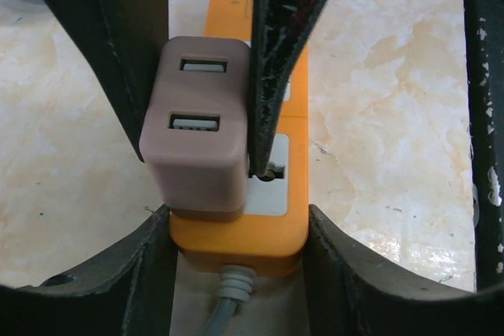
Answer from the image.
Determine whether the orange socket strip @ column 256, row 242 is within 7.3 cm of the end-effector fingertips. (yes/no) yes
